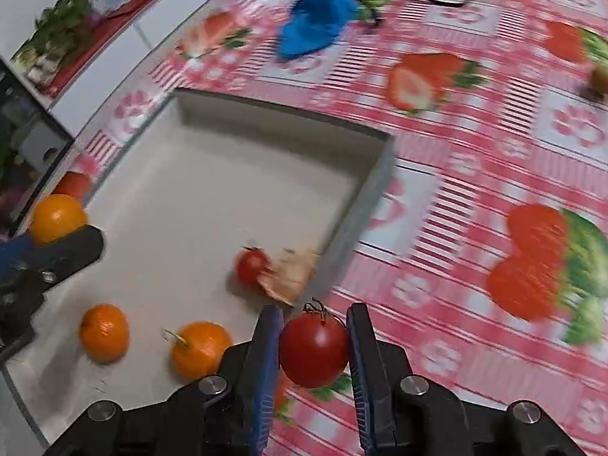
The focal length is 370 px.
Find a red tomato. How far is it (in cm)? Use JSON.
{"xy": [253, 260], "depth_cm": 20.3}
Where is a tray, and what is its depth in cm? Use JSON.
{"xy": [220, 174], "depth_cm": 27.1}
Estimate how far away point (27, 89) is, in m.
1.027
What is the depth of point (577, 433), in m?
0.129
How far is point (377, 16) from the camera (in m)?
0.315
